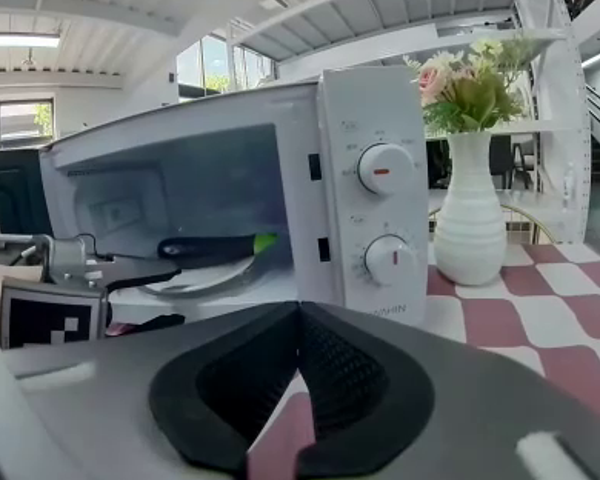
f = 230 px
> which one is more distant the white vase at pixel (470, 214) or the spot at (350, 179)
The white vase at pixel (470, 214).
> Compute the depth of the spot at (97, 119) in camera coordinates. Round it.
Around 261 cm.
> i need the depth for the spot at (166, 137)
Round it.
Around 19 cm.
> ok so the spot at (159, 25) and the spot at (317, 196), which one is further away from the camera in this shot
The spot at (159, 25).
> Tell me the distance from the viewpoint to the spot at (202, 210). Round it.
Around 47 cm.
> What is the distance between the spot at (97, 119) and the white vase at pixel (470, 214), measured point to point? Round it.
Around 447 cm.
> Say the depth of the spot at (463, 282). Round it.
Around 28 cm.
